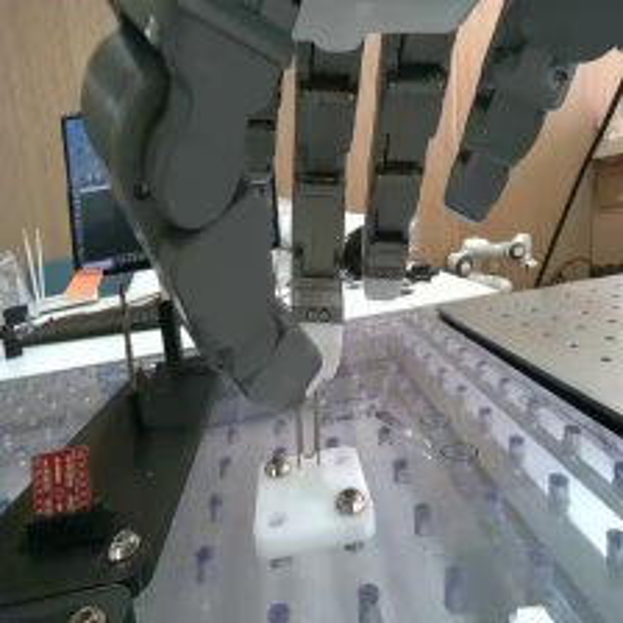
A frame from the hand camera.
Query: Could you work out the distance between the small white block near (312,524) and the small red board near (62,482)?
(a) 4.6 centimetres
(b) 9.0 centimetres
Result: (b) 9.0 centimetres
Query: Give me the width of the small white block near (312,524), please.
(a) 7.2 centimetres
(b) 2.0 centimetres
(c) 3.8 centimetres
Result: (c) 3.8 centimetres
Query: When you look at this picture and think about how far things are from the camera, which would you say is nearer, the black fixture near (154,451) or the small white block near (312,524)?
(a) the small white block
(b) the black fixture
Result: (a) the small white block
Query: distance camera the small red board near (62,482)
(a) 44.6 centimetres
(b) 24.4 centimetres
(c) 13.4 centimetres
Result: (c) 13.4 centimetres
